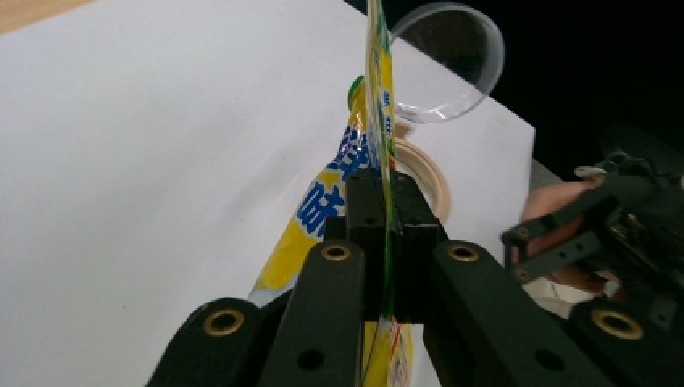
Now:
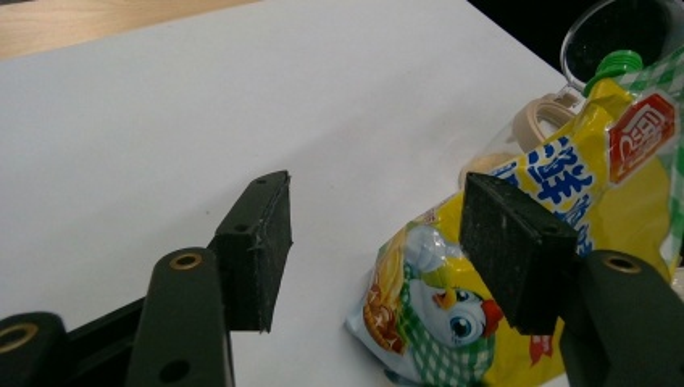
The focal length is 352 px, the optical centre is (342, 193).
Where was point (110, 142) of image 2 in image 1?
out of view
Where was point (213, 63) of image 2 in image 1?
out of view
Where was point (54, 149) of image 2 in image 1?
out of view
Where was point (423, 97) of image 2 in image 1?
[257, 129]
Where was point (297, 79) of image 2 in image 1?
[67, 151]
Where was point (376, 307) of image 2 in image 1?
out of view
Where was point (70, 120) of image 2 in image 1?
out of view
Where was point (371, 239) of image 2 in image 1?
hidden
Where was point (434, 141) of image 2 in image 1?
[273, 187]
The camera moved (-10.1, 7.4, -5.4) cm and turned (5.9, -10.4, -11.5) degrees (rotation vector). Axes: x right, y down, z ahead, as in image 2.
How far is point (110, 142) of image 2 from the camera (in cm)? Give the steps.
Match in image 1: out of view, so can't triangulate
Depth by eye ~ 24.4 cm
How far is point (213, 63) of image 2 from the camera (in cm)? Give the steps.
Match in image 1: out of view, so can't triangulate
Depth by eye ~ 31.7 cm
